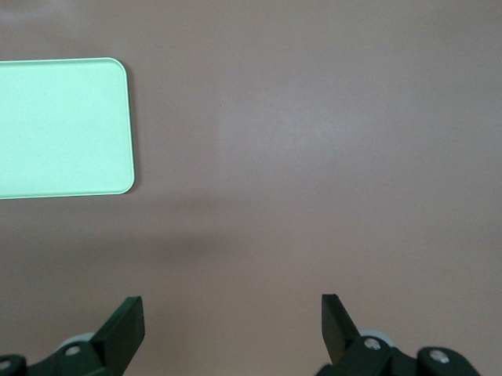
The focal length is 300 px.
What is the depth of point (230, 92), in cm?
59.7
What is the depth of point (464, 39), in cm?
58.9
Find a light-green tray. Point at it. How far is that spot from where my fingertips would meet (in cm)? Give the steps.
Where the fingertips would meet: at (232, 299), depth ≈ 16.4 cm
Light-green tray: at (67, 145), depth ≈ 60.1 cm
Forward = object depth − fingertip depth = 60.1 − 16.4 = 43.7 cm
Right of the fingertips ≈ -36.1 cm
Down from the fingertips ≈ -14.8 cm
Total distance = √(forward² + right² + down²) = √(43.7² + (-36.1)² + (-14.8)²) = 58.6 cm
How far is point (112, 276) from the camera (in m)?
0.64
